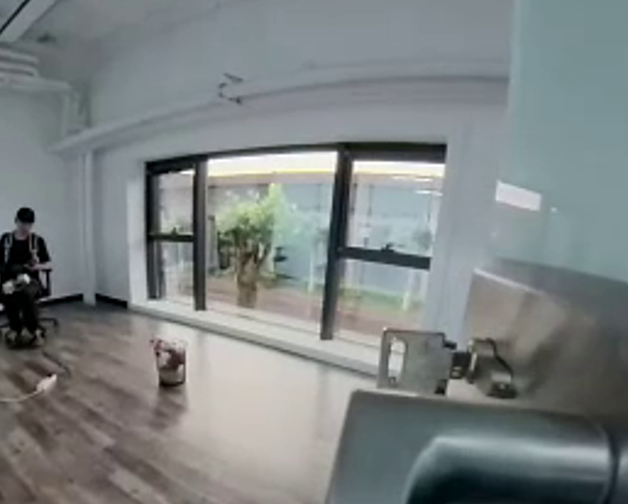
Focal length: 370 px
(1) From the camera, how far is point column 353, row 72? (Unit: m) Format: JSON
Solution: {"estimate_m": 2.43}
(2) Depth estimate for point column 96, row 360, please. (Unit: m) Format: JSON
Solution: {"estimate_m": 2.71}
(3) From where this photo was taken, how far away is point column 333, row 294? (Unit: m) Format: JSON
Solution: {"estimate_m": 3.39}
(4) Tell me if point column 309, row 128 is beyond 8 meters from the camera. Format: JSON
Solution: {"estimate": false}
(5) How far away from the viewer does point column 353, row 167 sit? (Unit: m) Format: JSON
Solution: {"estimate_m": 3.25}
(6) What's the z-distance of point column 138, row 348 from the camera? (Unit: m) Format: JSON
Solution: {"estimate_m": 3.06}
